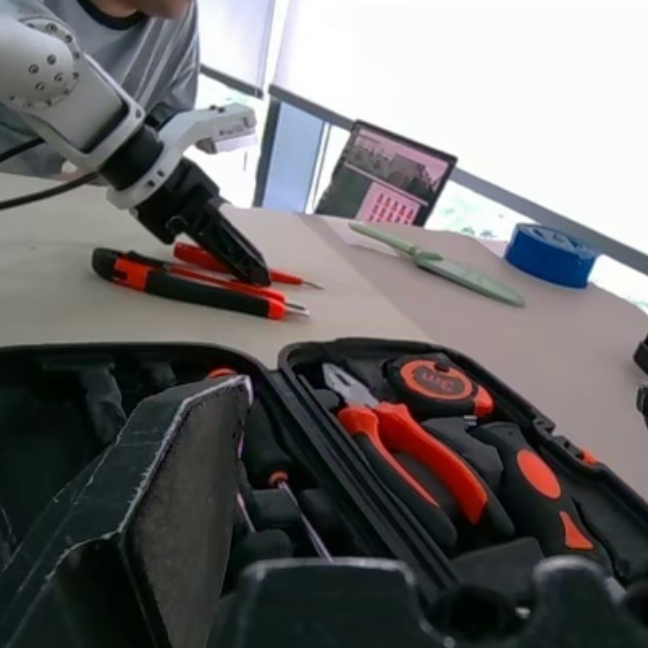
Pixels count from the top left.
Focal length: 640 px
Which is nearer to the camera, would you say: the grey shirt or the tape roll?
tape roll
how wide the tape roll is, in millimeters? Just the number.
109
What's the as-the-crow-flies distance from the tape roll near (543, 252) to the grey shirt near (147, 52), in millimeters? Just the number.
667
